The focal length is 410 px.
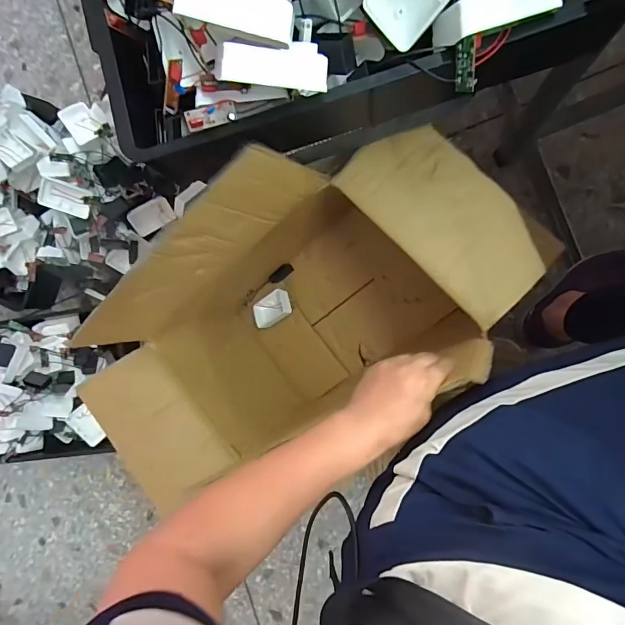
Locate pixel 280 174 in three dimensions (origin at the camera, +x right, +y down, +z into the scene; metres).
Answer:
(-0.037, -0.161, 0.473)

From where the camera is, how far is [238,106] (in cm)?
38.5

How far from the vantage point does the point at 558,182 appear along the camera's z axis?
88.5cm

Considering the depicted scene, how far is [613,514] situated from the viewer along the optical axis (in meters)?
0.297

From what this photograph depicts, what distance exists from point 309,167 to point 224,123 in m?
0.138

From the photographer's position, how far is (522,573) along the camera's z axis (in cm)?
25.1

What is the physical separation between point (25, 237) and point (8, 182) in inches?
4.94

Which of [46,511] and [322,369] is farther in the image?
[46,511]

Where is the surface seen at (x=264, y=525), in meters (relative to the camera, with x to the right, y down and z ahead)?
(-0.035, 0.156, 0.297)

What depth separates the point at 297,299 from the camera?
878mm

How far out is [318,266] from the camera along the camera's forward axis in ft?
2.749

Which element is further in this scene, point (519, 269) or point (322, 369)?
point (322, 369)

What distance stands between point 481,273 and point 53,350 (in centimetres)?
93.4

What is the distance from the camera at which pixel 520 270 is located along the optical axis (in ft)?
1.572

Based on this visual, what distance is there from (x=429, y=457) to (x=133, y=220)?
0.792m

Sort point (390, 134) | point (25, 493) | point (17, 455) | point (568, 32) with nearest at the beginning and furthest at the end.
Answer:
1. point (568, 32)
2. point (390, 134)
3. point (17, 455)
4. point (25, 493)

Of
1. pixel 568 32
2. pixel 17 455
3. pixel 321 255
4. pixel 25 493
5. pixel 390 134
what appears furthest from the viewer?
pixel 25 493

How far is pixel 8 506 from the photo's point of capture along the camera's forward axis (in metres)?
1.111

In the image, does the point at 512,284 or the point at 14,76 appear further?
the point at 14,76

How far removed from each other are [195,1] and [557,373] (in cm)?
41.8

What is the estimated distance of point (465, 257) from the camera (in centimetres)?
49.0

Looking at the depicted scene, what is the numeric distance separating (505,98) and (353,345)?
57.8 cm

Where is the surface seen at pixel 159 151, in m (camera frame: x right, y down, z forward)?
(-0.146, -0.154, 0.387)
